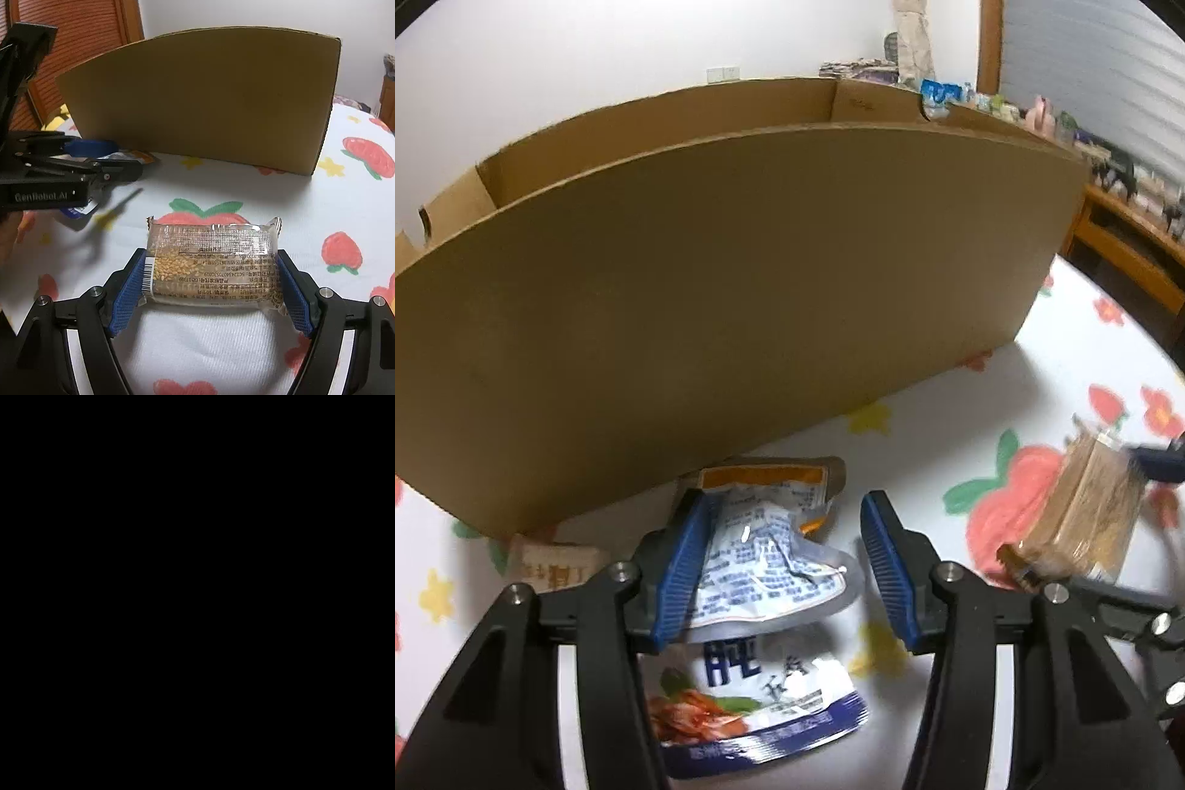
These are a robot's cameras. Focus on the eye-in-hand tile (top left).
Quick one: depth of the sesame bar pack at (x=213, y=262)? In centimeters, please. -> 10.1
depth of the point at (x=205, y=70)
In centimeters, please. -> 12.3
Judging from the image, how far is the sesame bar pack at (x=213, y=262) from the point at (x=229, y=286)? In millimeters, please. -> 15
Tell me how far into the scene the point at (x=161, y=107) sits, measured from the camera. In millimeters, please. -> 165
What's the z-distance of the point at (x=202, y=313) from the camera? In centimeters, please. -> 10.3
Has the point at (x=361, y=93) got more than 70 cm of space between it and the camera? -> Yes
